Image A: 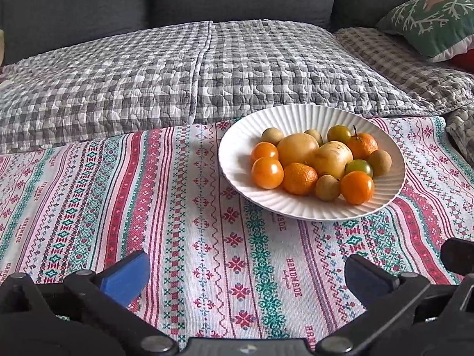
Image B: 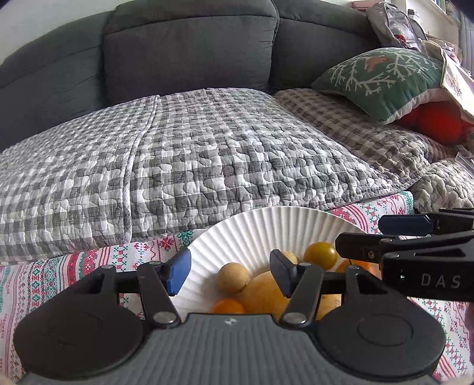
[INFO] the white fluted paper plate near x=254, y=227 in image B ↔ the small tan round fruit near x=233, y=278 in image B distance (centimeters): 6.5
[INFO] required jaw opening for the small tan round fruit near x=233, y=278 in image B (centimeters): 2.6
